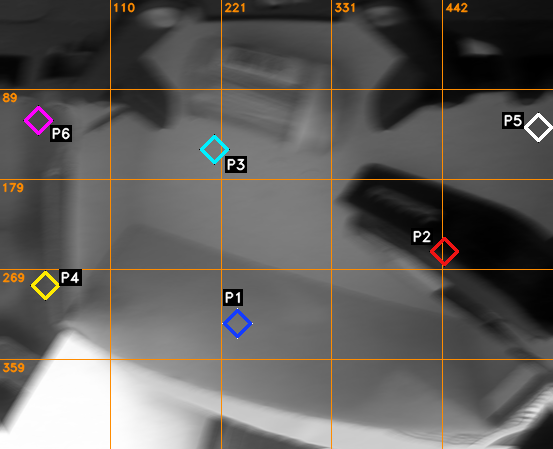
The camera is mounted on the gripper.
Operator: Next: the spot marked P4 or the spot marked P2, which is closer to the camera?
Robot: the spot marked P2
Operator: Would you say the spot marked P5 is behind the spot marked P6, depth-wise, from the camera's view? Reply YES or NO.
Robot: NO
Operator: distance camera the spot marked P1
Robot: roughly 0.222 meters
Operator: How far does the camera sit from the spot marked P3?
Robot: roughly 0.230 meters
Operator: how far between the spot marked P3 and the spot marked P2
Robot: roughly 0.170 meters
